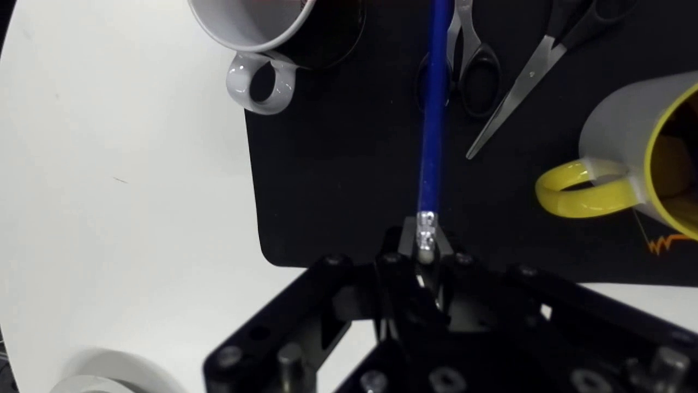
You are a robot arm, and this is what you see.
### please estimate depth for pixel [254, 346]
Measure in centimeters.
8.7cm

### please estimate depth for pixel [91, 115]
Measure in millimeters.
393mm

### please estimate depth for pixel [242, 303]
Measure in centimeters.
38.2cm

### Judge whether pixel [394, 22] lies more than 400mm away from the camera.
no

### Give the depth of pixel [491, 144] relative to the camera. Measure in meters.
0.277m

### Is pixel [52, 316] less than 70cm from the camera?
yes

